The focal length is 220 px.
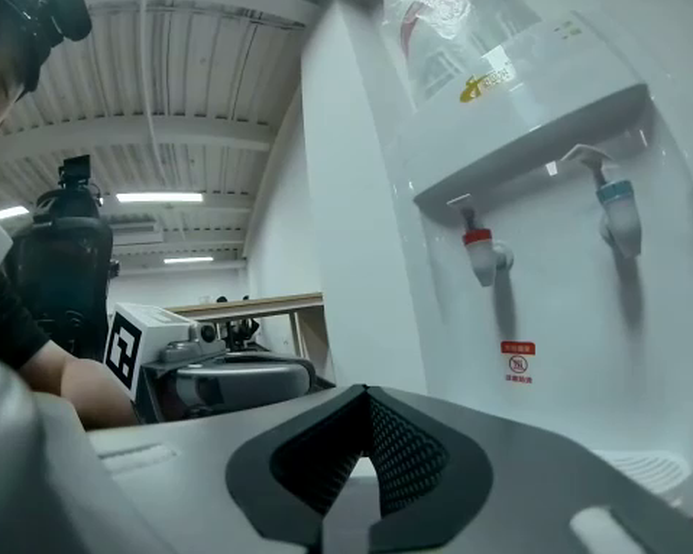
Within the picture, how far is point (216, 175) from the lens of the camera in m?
3.22

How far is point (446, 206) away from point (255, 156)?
3.62 meters

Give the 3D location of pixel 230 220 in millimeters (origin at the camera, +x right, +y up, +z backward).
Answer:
(-2701, 1306, -4783)

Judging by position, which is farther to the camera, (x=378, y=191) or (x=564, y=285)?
(x=378, y=191)

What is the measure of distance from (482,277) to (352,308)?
2.038ft

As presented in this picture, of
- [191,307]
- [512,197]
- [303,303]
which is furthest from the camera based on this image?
[303,303]

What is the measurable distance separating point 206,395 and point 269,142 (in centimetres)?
304.6

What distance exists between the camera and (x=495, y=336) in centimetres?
19.4

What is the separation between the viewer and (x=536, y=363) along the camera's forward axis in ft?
0.51

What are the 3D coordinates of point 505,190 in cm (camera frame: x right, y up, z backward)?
(15.4, 8.7, -17.4)

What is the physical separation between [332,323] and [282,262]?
180.4 cm

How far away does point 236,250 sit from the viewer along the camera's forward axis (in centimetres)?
558.6

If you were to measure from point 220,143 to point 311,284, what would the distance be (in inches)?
83.50

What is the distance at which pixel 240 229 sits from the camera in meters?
5.34

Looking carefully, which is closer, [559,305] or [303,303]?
[559,305]

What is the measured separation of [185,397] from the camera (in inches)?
5.54

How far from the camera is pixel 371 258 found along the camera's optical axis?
649 mm

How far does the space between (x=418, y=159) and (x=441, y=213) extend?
6.8 centimetres

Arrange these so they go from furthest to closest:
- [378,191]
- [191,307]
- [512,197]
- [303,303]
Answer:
1. [303,303]
2. [191,307]
3. [378,191]
4. [512,197]

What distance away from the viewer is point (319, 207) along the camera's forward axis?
95.8 cm

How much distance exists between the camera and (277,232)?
2.67 m

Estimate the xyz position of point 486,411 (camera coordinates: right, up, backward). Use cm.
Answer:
(16.0, -15.8, -19.8)
